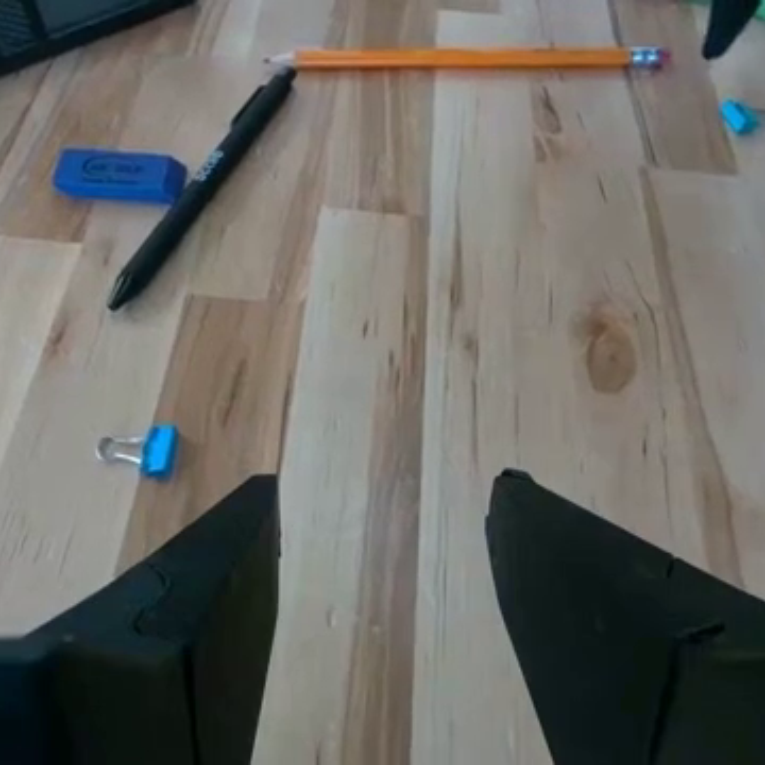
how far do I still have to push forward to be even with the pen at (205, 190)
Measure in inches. It's 7.0 inches.
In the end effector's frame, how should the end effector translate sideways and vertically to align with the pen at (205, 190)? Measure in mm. To line the gripper up with the pen at (205, 190) in its own frame, it should move 60 millimetres to the left and 37 millimetres up.
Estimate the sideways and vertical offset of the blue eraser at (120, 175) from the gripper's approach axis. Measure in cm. Go 9.3 centimetres to the left and 4.2 centimetres up.
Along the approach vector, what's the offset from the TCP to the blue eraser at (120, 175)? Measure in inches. Still 7.1 inches.
